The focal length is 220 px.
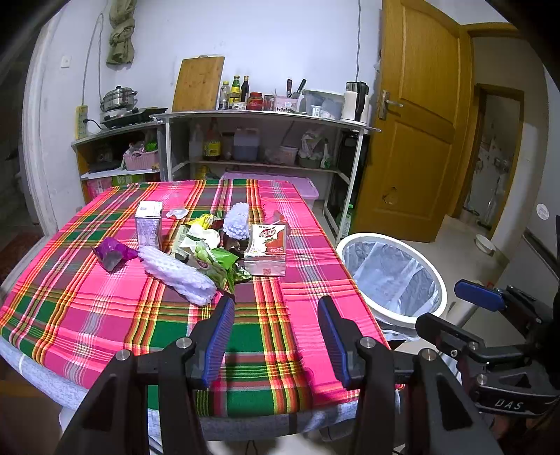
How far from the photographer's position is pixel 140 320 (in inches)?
7.41

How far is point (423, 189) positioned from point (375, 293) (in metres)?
1.204

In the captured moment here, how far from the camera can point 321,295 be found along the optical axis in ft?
0.834

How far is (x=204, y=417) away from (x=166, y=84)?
1739 millimetres

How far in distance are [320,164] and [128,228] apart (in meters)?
1.221

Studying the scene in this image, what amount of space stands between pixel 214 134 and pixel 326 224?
0.973 meters

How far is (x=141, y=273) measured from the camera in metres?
0.247

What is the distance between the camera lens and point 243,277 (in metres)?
0.257

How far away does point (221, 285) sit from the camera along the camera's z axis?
0.227 metres

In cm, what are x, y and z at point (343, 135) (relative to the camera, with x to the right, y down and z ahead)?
(45.3, -74.7, 129.0)

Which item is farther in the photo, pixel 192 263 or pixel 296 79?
pixel 296 79

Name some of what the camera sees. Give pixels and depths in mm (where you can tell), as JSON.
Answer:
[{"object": "red carton", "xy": [267, 252], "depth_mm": 259}, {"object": "purple wrapper", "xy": [114, 254], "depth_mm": 234}, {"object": "bin", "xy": [394, 280], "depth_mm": 449}, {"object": "pale carton", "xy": [149, 224], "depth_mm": 241}, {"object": "table", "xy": [105, 315], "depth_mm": 179}, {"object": "white foam net", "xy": [175, 277]}]

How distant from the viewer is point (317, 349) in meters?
0.188

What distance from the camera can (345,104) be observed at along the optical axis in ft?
2.882

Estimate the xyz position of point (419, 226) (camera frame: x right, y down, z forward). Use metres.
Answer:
(1.083, -0.135, 1.380)

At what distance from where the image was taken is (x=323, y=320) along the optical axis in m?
0.102

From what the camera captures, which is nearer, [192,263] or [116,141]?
[192,263]

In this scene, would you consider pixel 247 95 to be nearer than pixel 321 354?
No
